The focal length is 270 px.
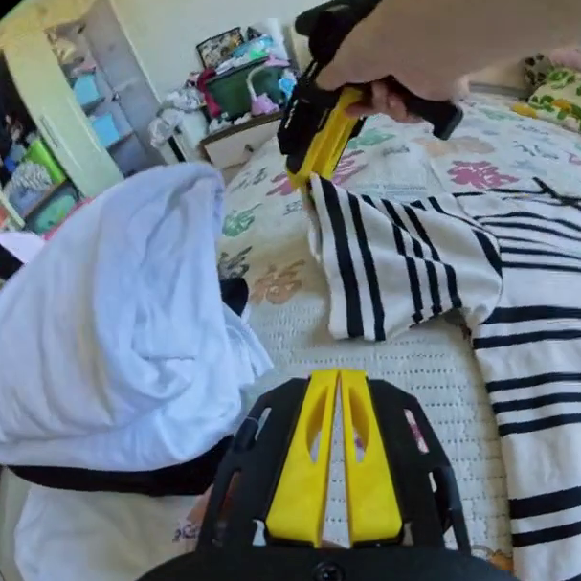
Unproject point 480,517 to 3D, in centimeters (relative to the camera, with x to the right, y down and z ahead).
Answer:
(11.0, 12.8, 9.2)

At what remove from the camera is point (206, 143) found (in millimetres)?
1483

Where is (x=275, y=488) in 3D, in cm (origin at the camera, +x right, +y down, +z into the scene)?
(-0.6, 5.2, 6.0)

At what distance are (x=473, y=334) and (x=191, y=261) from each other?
0.653ft

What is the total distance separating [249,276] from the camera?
33.5 cm

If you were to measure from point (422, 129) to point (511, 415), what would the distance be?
2.516ft

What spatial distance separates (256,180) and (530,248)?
1.891 feet

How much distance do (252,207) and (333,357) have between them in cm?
38.3

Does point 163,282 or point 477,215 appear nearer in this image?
point 163,282

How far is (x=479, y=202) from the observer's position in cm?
27.5

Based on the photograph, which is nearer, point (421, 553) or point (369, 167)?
point (421, 553)

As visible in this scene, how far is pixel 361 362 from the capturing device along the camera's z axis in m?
0.199

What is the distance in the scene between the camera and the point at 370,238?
0.231m

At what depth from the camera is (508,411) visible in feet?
0.419

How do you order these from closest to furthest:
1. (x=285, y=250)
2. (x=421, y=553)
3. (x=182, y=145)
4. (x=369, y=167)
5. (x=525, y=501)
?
(x=421, y=553) < (x=525, y=501) < (x=285, y=250) < (x=369, y=167) < (x=182, y=145)

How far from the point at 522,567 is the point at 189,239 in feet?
0.891

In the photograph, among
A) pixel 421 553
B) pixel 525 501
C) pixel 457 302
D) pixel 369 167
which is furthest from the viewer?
pixel 369 167

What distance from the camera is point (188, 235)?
149 millimetres

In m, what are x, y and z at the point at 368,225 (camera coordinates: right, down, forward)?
(0.066, -0.059, 0.231)

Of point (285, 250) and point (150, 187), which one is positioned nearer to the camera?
point (150, 187)

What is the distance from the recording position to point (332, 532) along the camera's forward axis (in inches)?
4.63

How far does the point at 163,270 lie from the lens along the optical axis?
133mm

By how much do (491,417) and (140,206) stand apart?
25.0cm
